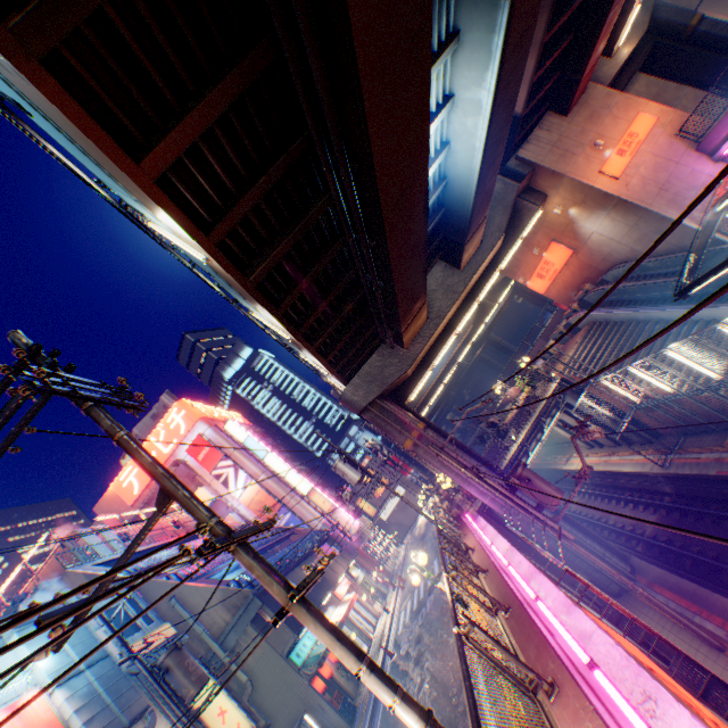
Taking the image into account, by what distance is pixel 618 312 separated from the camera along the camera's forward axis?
797 inches

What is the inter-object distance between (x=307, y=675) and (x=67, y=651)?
10234mm

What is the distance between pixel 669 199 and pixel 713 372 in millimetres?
11036

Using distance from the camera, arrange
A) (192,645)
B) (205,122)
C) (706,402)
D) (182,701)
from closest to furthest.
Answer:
(205,122) → (182,701) → (706,402) → (192,645)

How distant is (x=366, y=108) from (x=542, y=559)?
22526mm

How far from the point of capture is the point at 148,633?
52.7 feet

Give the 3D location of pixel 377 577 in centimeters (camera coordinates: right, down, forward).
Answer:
(133, 2166, 3697)

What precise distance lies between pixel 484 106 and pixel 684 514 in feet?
64.5

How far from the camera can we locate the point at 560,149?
20688mm

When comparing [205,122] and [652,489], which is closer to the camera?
[205,122]

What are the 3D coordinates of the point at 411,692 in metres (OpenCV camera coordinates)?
(1.67, 11.64, 12.91)

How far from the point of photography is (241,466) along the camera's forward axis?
140 ft

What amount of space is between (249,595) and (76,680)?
292 inches

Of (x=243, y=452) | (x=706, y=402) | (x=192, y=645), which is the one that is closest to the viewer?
(x=706, y=402)

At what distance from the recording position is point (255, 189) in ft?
23.2

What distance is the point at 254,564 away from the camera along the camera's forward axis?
4211mm

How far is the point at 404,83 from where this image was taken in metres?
6.79

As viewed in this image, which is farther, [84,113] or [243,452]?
[243,452]

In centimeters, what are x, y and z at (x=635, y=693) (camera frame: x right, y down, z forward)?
(328, 398, 440)

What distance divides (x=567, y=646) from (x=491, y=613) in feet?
4.78

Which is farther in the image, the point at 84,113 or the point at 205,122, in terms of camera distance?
the point at 205,122

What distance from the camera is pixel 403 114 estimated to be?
7.31 m

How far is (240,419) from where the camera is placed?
187ft
